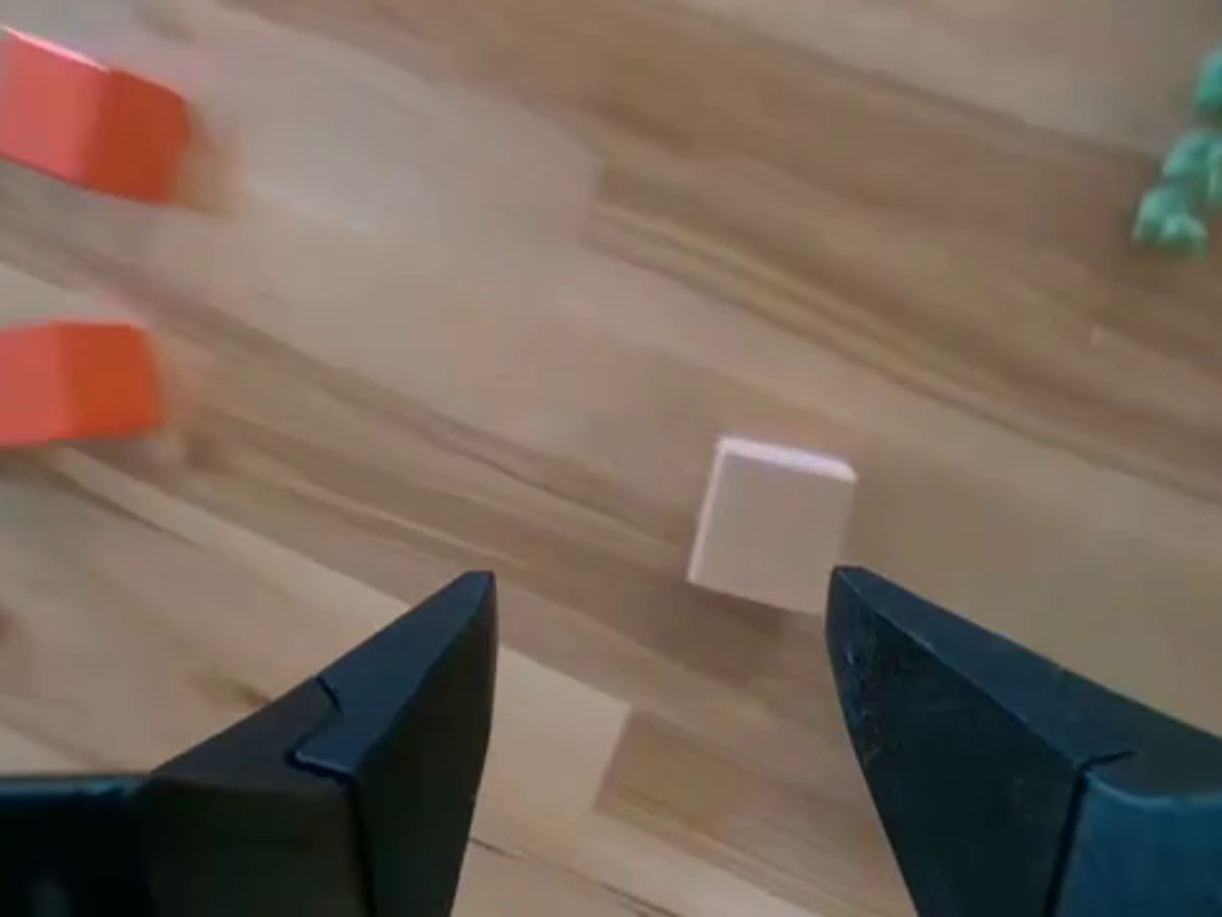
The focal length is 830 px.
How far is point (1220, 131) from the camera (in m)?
0.173
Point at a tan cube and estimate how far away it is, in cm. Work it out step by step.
Pixel: (772, 520)
Edges: (754, 598), (791, 450)
Size in the image = √((791 − 754)² + (598 − 450)²) = 153 px
Real size ≈ 3.3 cm
Depth = focal length × real size ÷ size in the image = 830 × 3.3 ÷ 153 = 17.9 cm
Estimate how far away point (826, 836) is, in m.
0.212
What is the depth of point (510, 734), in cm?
22.6
